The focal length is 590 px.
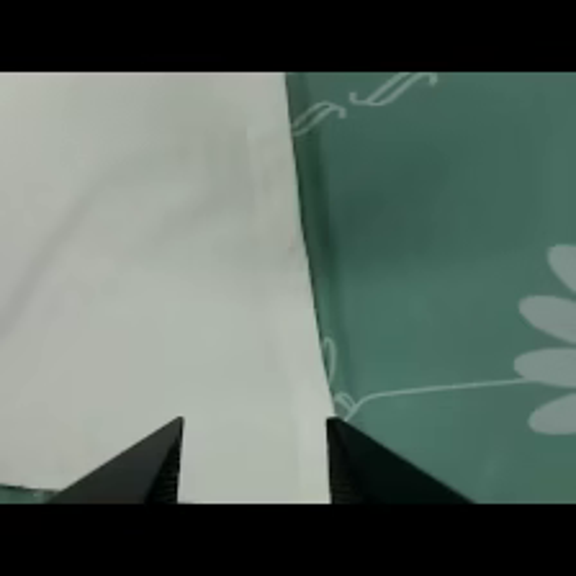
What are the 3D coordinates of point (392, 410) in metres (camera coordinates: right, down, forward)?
(0.059, 0.038, 0.246)

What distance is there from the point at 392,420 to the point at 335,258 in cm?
7.2

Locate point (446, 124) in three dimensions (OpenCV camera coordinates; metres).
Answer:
(0.070, -0.070, 0.212)

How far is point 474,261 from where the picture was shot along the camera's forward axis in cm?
21.7

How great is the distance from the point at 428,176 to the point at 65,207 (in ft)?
0.642

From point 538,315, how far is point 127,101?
20.7cm

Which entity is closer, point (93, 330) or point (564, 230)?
point (564, 230)

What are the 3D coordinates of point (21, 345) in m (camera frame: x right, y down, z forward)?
(-0.141, 0.016, 0.365)

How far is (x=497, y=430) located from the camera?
0.226 meters

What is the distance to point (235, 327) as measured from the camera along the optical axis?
279mm

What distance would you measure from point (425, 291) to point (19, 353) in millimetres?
255

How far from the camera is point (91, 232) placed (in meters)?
0.316

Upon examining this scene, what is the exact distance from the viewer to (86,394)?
342 millimetres

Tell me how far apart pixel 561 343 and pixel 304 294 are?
0.100 meters

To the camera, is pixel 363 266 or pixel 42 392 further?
pixel 42 392

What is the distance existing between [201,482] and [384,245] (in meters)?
0.158

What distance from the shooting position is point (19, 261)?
0.350 meters

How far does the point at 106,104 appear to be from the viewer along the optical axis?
29.2cm

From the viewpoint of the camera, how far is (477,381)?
0.742ft

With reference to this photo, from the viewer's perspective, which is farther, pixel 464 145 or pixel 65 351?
pixel 65 351

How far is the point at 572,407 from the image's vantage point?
8.31 inches
